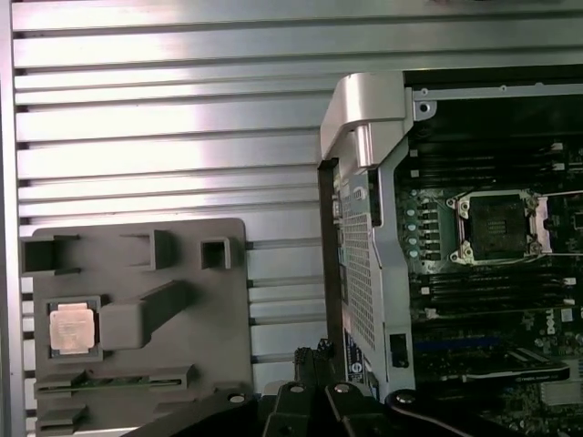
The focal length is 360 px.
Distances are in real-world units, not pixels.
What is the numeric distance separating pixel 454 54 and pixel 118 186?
38.9 cm

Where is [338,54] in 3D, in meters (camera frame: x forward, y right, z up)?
(0.389, 0.052, 0.183)

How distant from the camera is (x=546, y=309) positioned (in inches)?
14.32

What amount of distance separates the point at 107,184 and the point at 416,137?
0.322 m

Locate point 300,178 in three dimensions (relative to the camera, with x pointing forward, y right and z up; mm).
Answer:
(385, 10, 47)

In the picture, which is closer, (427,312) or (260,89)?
(427,312)

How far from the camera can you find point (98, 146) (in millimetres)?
381

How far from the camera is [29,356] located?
0.371m

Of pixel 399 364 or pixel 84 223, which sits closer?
pixel 399 364

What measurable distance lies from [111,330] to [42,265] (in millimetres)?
179

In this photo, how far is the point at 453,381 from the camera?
0.983ft

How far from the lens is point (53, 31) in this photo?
383mm

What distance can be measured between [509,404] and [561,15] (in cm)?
42.1

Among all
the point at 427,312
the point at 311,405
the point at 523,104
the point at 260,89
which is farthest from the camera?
the point at 260,89

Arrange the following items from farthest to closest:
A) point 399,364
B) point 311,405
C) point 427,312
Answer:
point 427,312
point 399,364
point 311,405

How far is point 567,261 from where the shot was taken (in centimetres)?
37.0

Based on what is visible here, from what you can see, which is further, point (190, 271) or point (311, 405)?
point (190, 271)

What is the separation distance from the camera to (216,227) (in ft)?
1.232

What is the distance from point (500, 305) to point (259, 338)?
0.250 metres

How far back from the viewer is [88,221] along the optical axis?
0.379m

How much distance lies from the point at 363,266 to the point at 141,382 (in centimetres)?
25.2

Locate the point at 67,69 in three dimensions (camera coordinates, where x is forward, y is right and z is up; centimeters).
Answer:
(38.3, -23.9, 16.5)

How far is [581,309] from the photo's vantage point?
1.211 ft
